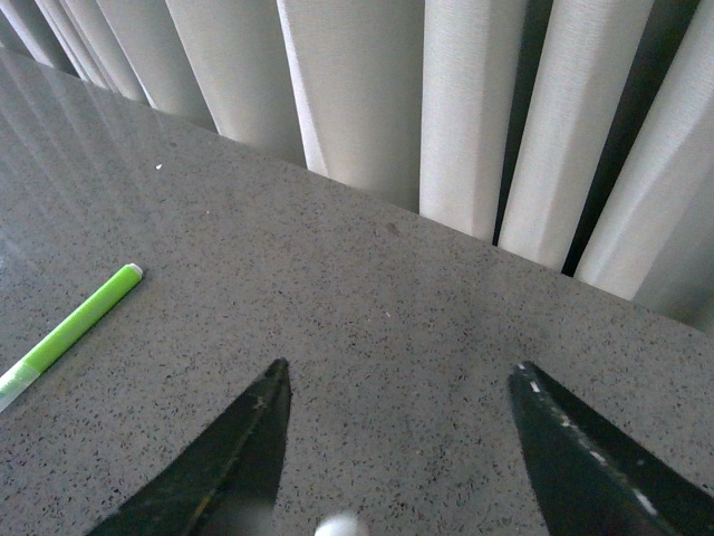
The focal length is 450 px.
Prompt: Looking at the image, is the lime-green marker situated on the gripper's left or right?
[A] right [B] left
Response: B

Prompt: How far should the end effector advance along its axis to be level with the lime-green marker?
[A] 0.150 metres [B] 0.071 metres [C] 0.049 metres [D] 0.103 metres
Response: A

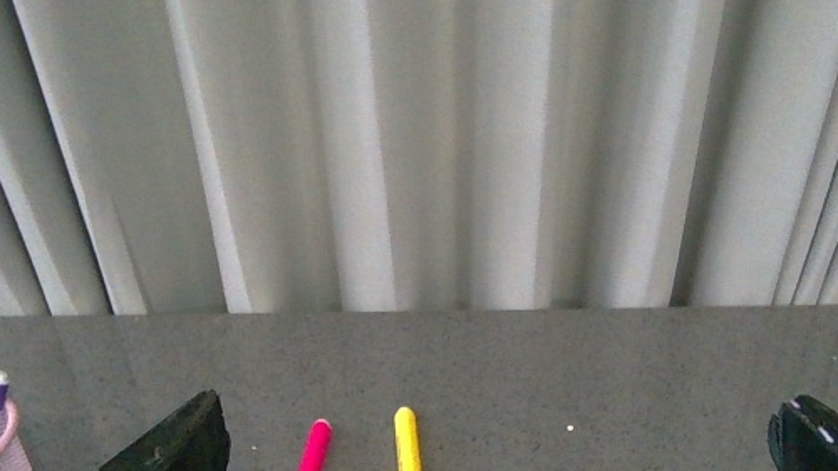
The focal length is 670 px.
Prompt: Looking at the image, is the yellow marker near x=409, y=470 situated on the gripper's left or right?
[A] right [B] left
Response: B

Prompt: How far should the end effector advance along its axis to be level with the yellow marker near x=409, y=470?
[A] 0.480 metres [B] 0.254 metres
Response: B

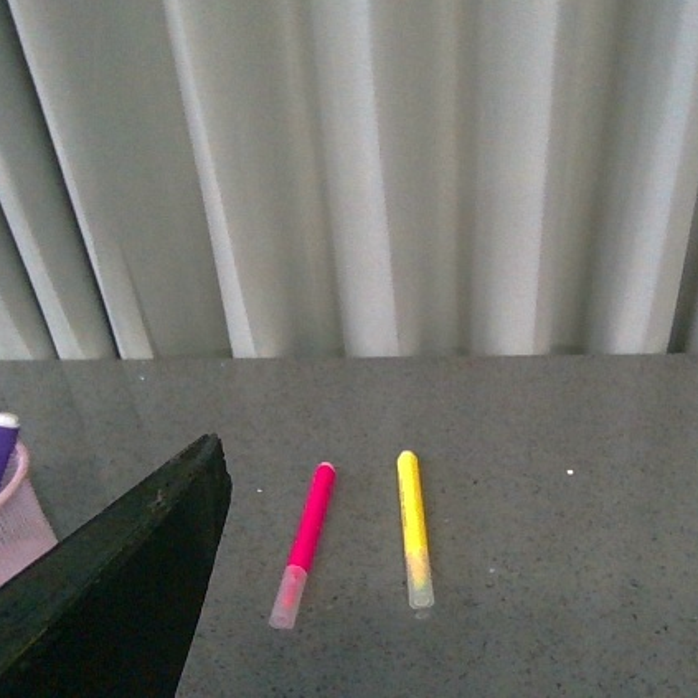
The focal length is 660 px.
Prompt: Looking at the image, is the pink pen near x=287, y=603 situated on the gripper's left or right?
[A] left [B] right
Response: A

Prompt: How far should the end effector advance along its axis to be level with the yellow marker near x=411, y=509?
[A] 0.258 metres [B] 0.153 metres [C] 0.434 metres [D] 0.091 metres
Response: A

